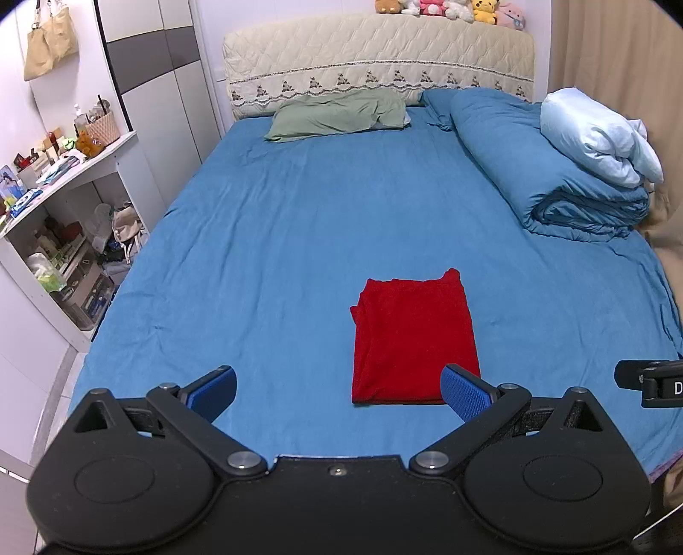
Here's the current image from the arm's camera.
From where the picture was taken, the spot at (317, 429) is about 0.463 m away.
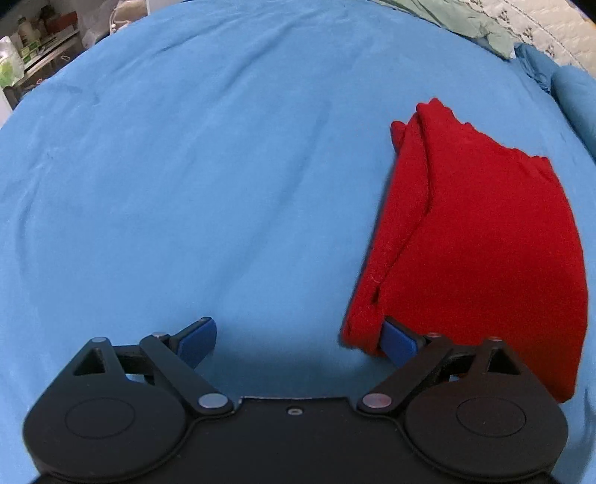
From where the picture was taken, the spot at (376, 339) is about 0.130 m away.
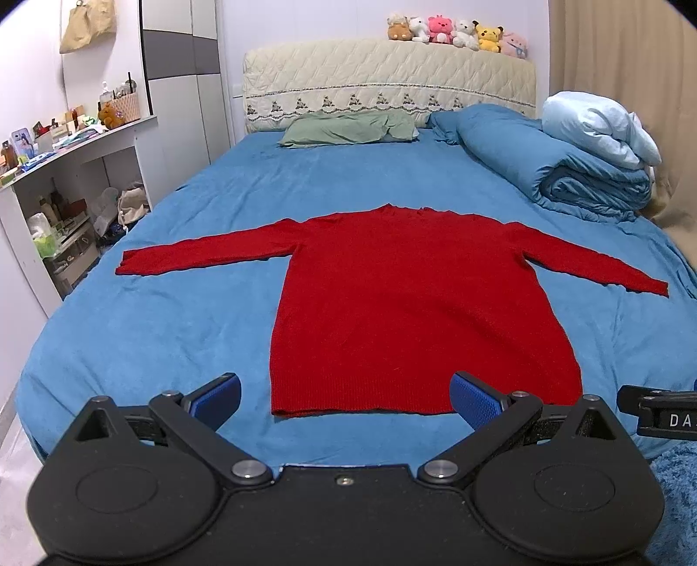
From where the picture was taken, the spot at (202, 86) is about 1.333 m away.
